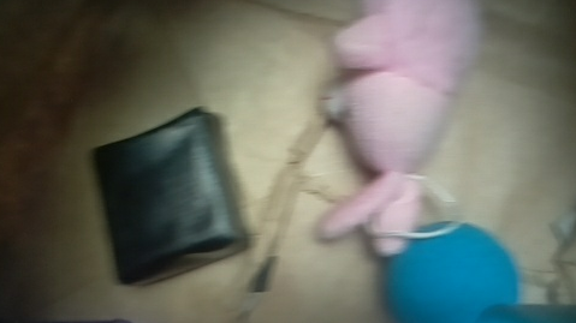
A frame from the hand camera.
Prompt: Would the blue ball sit on the right once the photo is rotated through 180 degrees?
Response: no

Prompt: Someone sees this photo reflected in a mirror. Which half, left or right, should they look at to find the pink plush toy?
Response: left

Prompt: A curtain is lowered over the photo from its top edge. Which of the blue ball or the pink plush toy gets covered first?
Response: the pink plush toy

